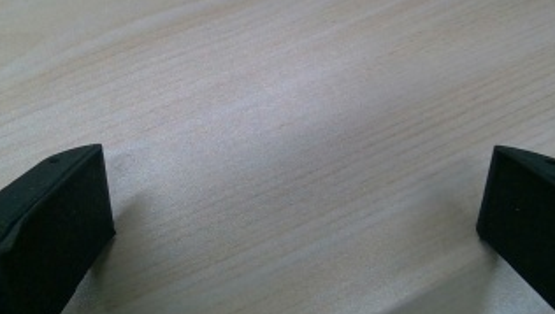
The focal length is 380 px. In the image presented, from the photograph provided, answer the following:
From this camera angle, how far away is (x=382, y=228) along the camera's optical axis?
128 millimetres

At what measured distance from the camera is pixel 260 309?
0.117 meters

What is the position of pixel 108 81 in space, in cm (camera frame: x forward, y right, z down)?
(14.6, -6.7, -3.0)

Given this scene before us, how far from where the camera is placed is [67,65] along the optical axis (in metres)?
0.148

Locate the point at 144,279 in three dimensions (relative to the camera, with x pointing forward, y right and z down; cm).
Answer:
(11.8, -4.1, 3.8)

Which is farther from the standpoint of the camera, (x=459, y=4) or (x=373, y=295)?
(x=459, y=4)

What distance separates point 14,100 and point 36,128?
0.016m

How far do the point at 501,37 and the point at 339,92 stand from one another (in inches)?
2.91

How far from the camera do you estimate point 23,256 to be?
0.214 feet

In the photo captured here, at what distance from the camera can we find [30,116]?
5.48 inches

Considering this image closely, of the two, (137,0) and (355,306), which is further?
(137,0)

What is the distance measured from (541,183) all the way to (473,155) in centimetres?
6.6

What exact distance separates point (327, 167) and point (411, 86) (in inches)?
1.93

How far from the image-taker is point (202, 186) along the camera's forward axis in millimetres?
131

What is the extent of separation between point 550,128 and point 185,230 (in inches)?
5.42

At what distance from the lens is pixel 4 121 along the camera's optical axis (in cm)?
13.7

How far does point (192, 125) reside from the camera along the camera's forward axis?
5.50 inches

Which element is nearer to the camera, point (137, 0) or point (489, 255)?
point (489, 255)

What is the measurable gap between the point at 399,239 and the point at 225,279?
5.7 centimetres

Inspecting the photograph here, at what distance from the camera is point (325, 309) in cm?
11.7

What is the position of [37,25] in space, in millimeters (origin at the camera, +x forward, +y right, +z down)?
(156, -103, -57)
